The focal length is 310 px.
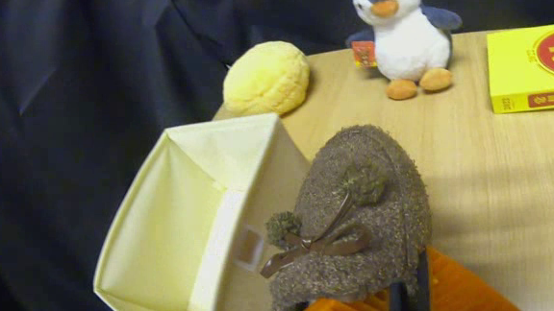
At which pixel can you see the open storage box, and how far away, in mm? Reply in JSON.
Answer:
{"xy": [172, 226], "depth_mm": 413}

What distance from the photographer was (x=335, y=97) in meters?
0.55

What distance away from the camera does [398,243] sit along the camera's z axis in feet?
0.39

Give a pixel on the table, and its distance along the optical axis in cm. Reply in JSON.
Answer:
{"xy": [537, 196], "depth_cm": 25.8}

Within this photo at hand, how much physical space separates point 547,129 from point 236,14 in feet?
2.92

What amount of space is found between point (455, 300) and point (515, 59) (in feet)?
1.42

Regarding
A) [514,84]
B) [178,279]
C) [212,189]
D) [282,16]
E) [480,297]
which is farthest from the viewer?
[282,16]

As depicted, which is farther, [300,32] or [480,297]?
[300,32]

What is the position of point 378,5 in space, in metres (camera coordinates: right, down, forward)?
(0.122, -0.235, 0.369)

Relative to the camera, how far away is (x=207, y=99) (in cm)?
104.5

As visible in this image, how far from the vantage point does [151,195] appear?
0.39 meters

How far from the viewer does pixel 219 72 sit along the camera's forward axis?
102.5 centimetres

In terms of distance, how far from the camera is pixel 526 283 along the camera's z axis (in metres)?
0.21

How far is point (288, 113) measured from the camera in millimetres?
586

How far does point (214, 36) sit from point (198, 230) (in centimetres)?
72.7

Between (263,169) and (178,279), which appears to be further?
(178,279)

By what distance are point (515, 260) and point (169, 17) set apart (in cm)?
105.5

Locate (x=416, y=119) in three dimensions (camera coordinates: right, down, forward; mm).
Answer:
(201, -59, 421)

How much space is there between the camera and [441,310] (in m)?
0.08
